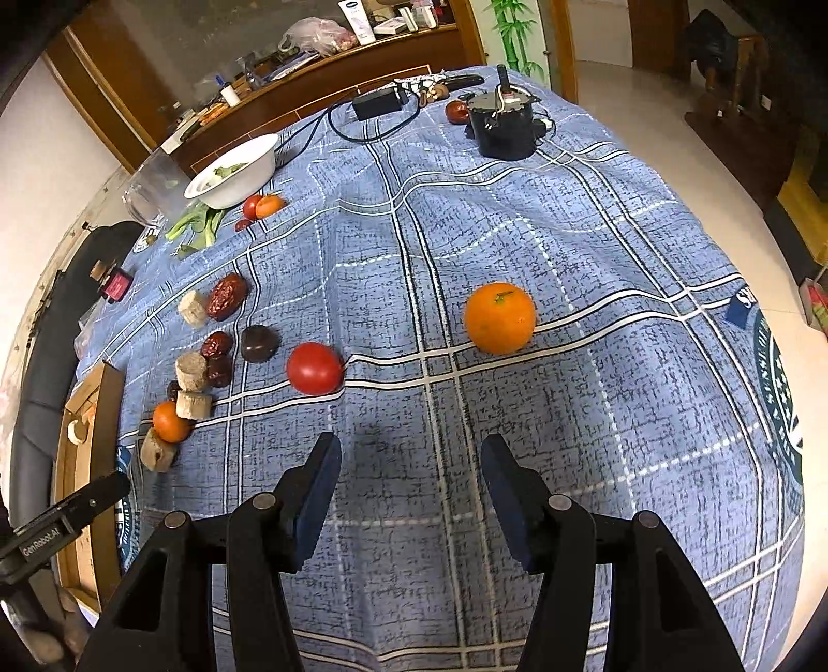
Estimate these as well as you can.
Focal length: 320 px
narrower than 7 cm, the larger orange? (yes/no)
yes

